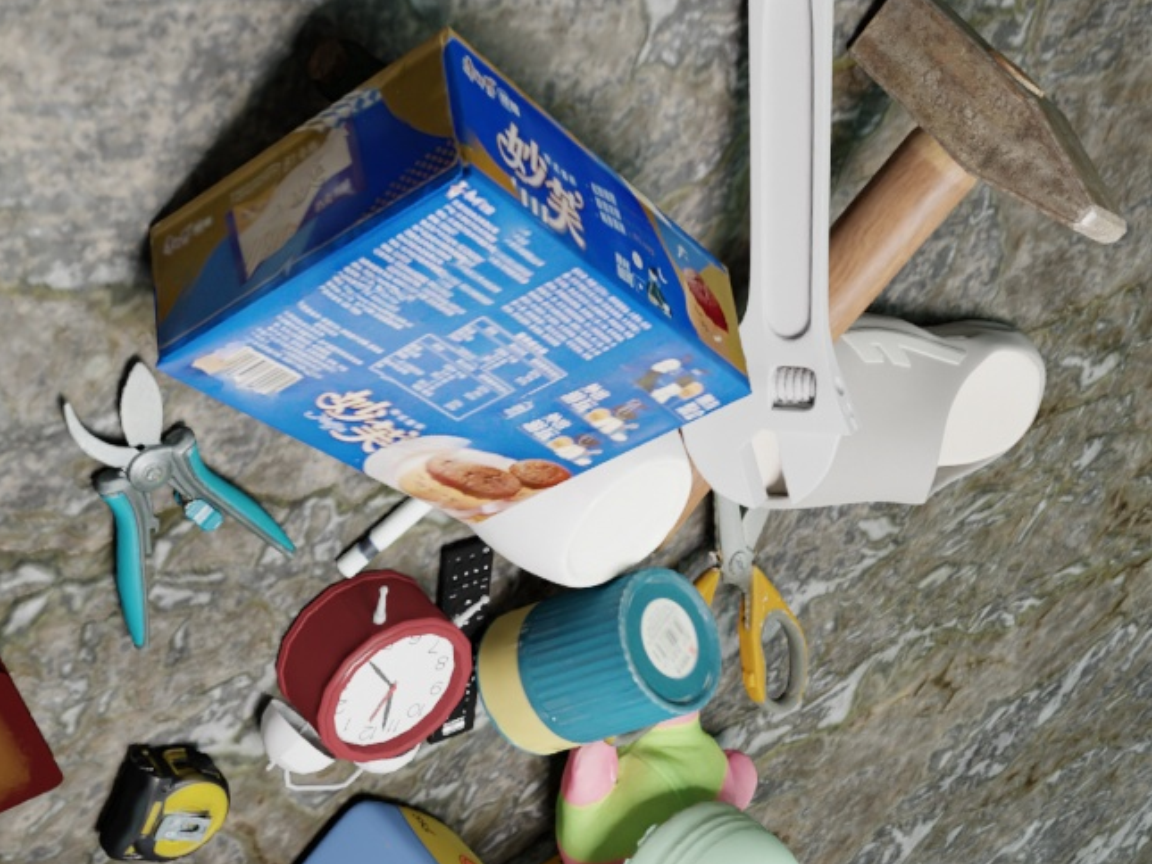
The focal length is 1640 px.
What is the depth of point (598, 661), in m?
0.84
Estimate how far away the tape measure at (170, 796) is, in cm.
83.1
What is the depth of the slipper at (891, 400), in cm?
93.4
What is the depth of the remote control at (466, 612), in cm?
89.7
